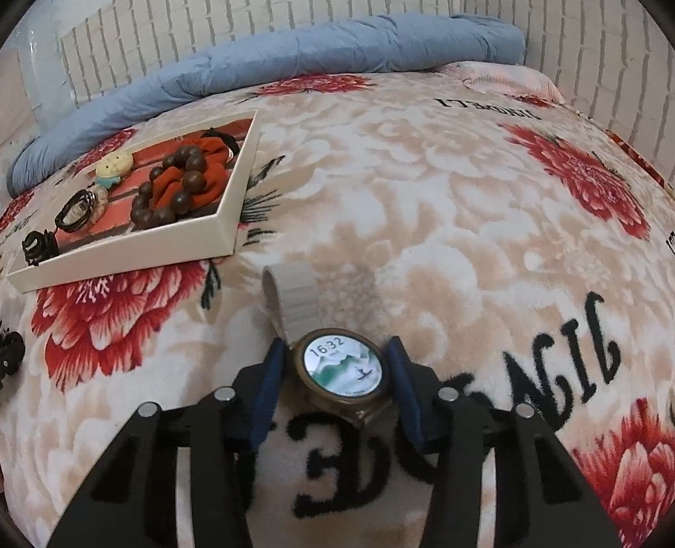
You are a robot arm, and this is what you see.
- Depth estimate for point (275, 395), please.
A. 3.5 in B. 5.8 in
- A
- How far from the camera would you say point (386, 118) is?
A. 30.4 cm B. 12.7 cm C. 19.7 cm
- A
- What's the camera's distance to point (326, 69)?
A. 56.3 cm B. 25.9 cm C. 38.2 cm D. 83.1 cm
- A
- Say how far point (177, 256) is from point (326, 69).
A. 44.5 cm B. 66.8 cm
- B
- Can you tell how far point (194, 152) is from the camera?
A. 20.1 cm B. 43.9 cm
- A
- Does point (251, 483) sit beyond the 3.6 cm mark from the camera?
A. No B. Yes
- B
